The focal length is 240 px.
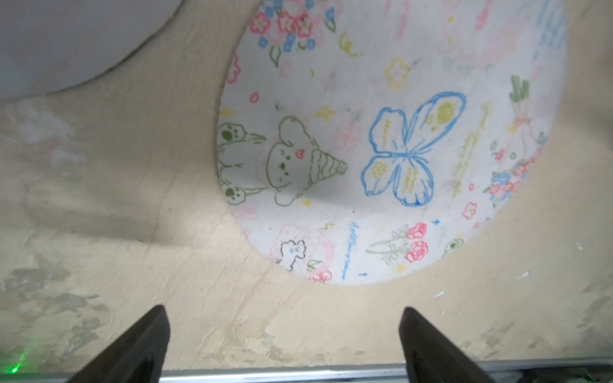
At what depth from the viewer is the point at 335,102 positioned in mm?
107

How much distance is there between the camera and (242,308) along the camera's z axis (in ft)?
0.485

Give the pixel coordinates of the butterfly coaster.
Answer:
(401, 145)

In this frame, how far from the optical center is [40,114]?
81 mm

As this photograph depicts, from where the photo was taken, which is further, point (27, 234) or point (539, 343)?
point (539, 343)

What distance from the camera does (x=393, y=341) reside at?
0.208 metres

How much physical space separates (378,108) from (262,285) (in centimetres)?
11.3

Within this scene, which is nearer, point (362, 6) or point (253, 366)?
point (362, 6)

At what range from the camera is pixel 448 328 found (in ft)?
0.723

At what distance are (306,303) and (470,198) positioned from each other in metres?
0.123

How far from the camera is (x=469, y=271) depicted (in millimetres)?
190

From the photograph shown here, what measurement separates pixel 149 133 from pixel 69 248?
0.219 ft

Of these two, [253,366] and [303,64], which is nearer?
[303,64]

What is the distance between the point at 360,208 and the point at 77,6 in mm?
139

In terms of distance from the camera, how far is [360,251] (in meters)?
0.152

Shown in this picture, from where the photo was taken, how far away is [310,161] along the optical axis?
0.383 ft

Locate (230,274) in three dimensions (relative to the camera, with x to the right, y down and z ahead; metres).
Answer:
(-0.043, 0.044, 0.134)

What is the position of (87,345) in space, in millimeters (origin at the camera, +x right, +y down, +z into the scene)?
(-125, 82, 131)
